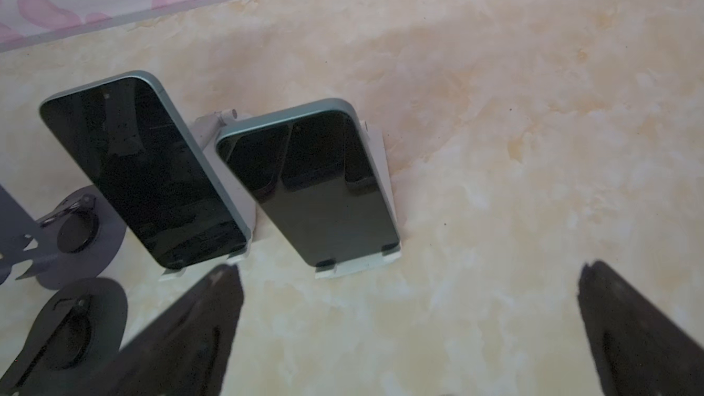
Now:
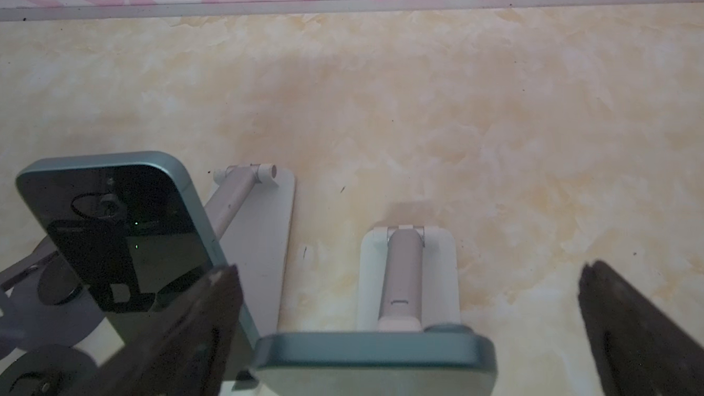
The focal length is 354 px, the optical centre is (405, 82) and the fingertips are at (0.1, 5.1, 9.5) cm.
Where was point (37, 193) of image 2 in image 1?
[61, 119]
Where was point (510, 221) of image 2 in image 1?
[422, 110]
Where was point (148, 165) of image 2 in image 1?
[135, 80]
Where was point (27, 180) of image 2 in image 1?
[52, 106]
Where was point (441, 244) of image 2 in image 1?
[371, 135]
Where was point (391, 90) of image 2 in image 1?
[322, 40]
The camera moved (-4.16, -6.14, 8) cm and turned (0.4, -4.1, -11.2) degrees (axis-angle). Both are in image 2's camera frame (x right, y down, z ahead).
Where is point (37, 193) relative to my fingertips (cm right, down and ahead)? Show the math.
Match in image 1: (61, 119)
Lens distortion: small
Without the rotation = (61, 119) rotated by (-0.4, 4.1, 11.2) degrees = (106, 58)
Parallax in y = 58 − 193 = -135 px
Pixels from centre = 58 − 82 = -24 px
Depth = (focal length × move down − pixels from centre × move ahead) ÷ parallax = (354 × (-6.14) − (-24) × 8) ÷ (-135) = (-2173.56 − (-192)) ÷ (-135) = -1981.56 ÷ (-135) = 14.7 cm
Right of the camera ≈ -15.4 cm
Down from the camera ≈ 4.3 cm
Offset = (right, down, depth) − fingertips = (-15.4, 4.3, 14.7) − (0.1, 5.1, 9.5) = (-15.5, -0.8, 5.2) cm
Between the fingers? no
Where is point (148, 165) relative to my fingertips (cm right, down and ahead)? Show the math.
Match in image 1: (135, 80)
Lens distortion: small
Without the rotation = (135, 80) rotated by (-0.4, 4.1, 11.2) degrees = (178, 35)
Parallax in y = 35 − 165 = -130 px
Pixels from centre = 35 − 82 = -47 px
Depth = (focal length × move down − pixels from centre × move ahead) ÷ parallax = (354 × (-6.14) − (-47) × 8) ÷ (-130) = (-2173.56 − (-376)) ÷ (-130) = -1797.56 ÷ (-130) = 13.8 cm
Right of the camera ≈ -10.1 cm
Down from the camera ≈ 3.0 cm
Offset = (right, down, depth) − fingertips = (-10.1, 3.0, 13.8) − (0.1, 5.1, 9.5) = (-10.2, -2.1, 4.3) cm
Between the fingers? no
